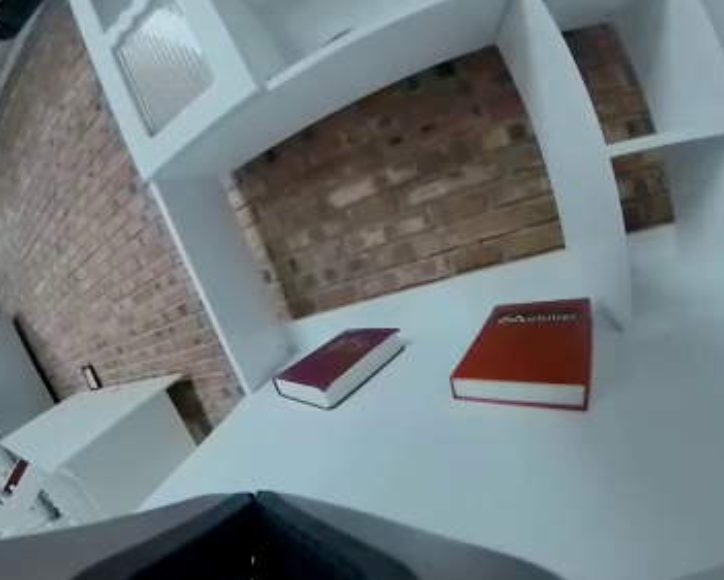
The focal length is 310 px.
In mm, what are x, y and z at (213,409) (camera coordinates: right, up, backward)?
(-559, -466, -1057)

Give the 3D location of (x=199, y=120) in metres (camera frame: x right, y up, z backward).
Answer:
(-0.249, 0.293, -0.448)

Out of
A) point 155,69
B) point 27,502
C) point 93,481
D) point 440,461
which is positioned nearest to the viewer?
point 440,461

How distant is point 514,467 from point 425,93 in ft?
2.287

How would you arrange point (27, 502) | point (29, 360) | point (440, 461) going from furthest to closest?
point (29, 360)
point (27, 502)
point (440, 461)

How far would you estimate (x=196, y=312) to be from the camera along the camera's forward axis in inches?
37.20

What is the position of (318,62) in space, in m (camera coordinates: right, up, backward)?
(-0.043, 0.334, -0.421)

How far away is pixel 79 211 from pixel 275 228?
89.5 centimetres

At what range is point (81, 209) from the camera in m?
0.912

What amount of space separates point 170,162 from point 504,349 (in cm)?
63.1

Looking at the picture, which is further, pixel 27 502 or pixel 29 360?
pixel 29 360

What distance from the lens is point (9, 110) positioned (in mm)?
819

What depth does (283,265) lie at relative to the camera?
837 mm

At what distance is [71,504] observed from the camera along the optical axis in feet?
2.102

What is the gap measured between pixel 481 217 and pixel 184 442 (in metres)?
1.172

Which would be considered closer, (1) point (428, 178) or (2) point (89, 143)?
(1) point (428, 178)

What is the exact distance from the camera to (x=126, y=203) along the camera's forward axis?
2.856ft

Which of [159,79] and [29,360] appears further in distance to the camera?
[29,360]

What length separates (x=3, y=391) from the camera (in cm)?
101.7

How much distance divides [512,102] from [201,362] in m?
1.172

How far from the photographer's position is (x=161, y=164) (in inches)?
19.03

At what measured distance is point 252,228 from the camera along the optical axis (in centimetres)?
82.2

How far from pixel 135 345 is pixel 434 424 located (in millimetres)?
1235
